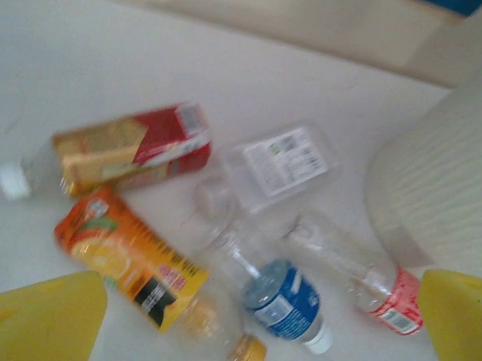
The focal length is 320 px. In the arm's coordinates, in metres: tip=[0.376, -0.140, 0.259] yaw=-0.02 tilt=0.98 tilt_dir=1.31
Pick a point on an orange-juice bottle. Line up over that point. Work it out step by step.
Orange-juice bottle: at (102, 234)
Spot straight below the gripper: (183, 318)
Error right in the image ~ -0.071 m
Error up in the image ~ 0.061 m
Image right, in the arm's axes = (cos(yaw), sin(yaw)) = (cos(-0.02), sin(-0.02)) = (1.000, -0.020)
Image up, in the arm's axes = (-sin(yaw), cos(yaw)) = (0.020, 1.000)
Move = error right * image right + error up * image up = -0.071 * (1.000, -0.020) + 0.061 * (0.020, 1.000) = (-0.070, 0.062) m
Goal = tip + move = (0.376, -0.140) + (-0.070, 0.062) = (0.306, -0.078) m
Distance to move = sqrt((-0.070)**2 + 0.062**2) = 0.094 m
Lined up already (within 0.02 m)? 0.094 >= 0.02, so no
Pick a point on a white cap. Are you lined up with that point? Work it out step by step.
White cap: at (14, 186)
Spot straight below the gripper: (183, 318)
Error right in the image ~ -0.149 m
Error up in the image ~ 0.100 m
Image right, in the arm's axes = (cos(yaw), sin(yaw)) = (cos(-0.02), sin(-0.02)) = (1.000, -0.020)
Image up, in the arm's axes = (-sin(yaw), cos(yaw)) = (0.020, 1.000)
Move = error right * image right + error up * image up = -0.149 * (1.000, -0.020) + 0.100 * (0.020, 1.000) = (-0.147, 0.103) m
Goal = tip + move = (0.376, -0.140) + (-0.147, 0.103) = (0.229, -0.037) m
Distance to move = sqrt((-0.147)**2 + 0.103**2) = 0.179 m
Lined up (within 0.02 m)? 0.179 >= 0.02, so no
